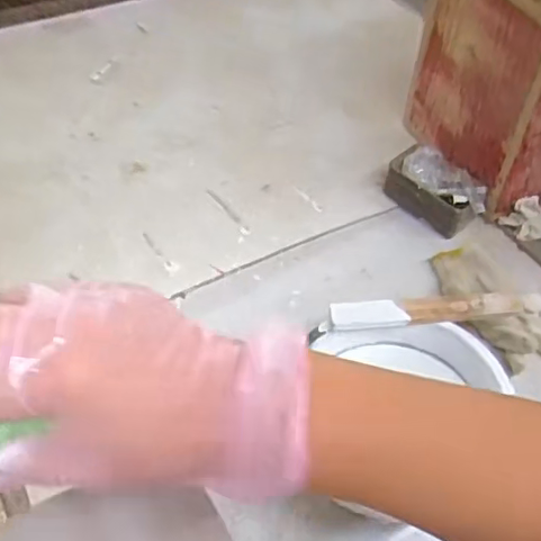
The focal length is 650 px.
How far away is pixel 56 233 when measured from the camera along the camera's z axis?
0.87 m

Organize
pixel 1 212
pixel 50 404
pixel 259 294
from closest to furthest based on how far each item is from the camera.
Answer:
1. pixel 50 404
2. pixel 259 294
3. pixel 1 212

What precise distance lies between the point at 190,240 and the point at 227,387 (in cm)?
61.4

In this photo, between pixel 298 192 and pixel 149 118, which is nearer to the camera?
pixel 298 192

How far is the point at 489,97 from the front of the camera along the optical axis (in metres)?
0.82

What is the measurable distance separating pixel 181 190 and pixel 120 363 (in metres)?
0.69

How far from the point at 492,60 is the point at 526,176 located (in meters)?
0.16

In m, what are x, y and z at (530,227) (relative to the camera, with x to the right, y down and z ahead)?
(0.351, -0.058, 0.861)

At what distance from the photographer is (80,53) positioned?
115.6 centimetres

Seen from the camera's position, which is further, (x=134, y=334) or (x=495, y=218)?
(x=495, y=218)

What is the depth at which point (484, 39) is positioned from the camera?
0.81m

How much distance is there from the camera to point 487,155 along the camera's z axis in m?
0.85

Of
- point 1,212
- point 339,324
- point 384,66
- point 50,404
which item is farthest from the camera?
point 384,66

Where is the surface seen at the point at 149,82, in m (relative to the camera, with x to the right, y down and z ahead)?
(-0.200, -0.311, 1.117)

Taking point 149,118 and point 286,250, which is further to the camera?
point 149,118

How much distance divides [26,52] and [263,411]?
1.09 metres

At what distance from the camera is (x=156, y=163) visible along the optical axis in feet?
3.14

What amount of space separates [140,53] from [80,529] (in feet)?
3.37

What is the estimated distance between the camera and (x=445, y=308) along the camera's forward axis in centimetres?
66.5

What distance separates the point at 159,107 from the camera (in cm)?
106.3

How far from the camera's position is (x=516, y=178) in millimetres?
843

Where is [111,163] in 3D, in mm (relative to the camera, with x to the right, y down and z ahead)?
(-226, -152, 962)

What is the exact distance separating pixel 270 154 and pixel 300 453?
2.604 feet
